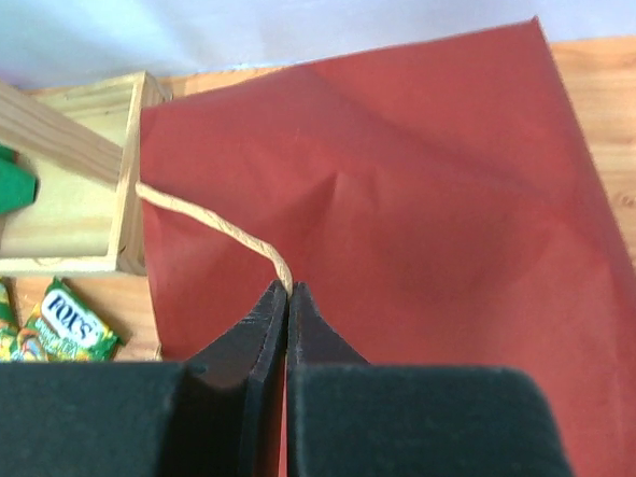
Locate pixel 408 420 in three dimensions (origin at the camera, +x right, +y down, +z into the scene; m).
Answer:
(0.007, 0.013, 0.031)

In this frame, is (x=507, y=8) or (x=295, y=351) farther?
(x=507, y=8)

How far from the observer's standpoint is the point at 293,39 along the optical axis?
0.44 meters

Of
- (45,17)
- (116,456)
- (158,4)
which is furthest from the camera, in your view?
(45,17)

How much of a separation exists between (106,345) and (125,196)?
0.549ft

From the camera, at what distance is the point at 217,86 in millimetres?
509

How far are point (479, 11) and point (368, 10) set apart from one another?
3.84 inches

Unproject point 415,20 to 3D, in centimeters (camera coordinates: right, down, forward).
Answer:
(9.2, -20.4, 39.1)

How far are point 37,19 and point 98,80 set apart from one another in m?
0.12

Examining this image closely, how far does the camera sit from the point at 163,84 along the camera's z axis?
0.54 m

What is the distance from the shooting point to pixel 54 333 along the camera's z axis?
46.7cm

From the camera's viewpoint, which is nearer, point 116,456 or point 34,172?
point 116,456

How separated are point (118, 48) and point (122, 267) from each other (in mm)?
267

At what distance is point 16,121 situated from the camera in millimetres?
351

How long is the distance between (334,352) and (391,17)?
1.274ft

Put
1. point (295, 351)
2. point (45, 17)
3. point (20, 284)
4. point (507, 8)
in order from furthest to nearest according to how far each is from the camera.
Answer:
point (20, 284) > point (45, 17) > point (507, 8) > point (295, 351)

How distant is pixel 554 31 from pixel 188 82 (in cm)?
40.6

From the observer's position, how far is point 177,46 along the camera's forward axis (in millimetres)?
478

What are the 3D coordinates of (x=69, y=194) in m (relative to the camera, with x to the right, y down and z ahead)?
(-0.332, -0.059, 0.547)

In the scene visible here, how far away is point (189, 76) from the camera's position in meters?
0.53

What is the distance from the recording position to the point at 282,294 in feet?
0.42

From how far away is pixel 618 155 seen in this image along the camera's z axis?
35.0cm

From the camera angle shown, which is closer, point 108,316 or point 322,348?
point 322,348
